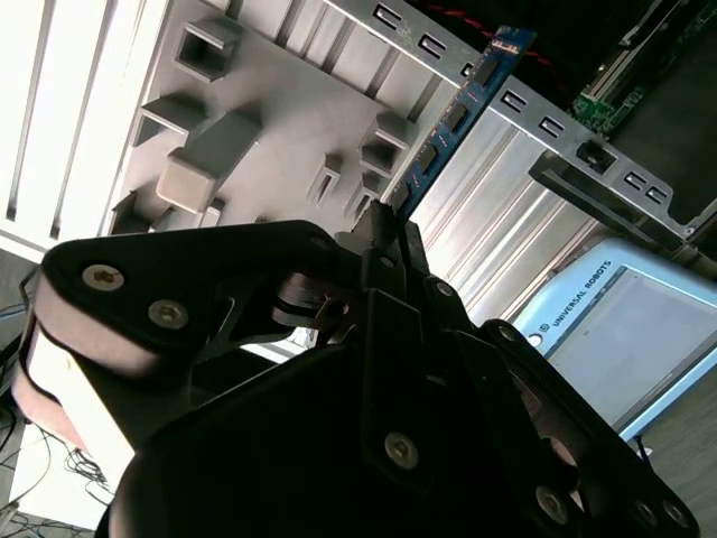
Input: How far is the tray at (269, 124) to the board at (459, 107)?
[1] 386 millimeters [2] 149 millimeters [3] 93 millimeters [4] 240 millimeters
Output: 4
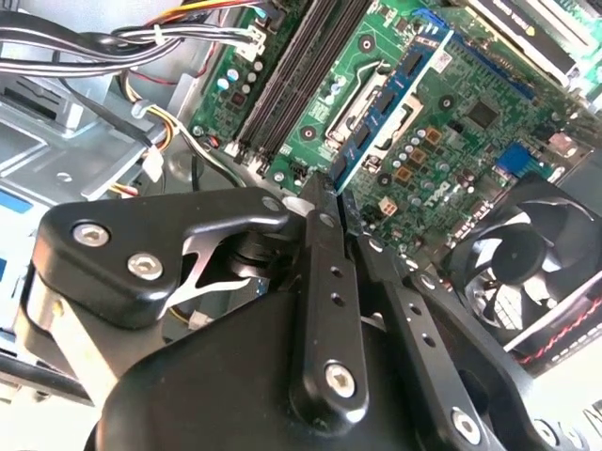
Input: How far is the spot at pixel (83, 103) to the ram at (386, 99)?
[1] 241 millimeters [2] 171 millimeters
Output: 2
